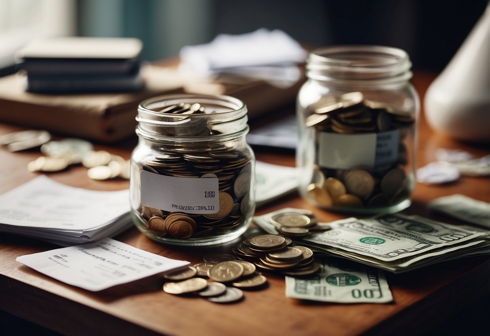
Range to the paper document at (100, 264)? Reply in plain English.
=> It's 0.480m away.
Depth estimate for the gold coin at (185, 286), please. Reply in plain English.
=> Around 0.458m.
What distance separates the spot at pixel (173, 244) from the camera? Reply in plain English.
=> The depth is 0.512m.
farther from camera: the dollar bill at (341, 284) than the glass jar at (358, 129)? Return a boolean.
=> False
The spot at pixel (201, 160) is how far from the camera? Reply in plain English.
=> Close to 0.482m.
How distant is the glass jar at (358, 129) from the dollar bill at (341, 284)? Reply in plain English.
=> I'd say 0.124m.
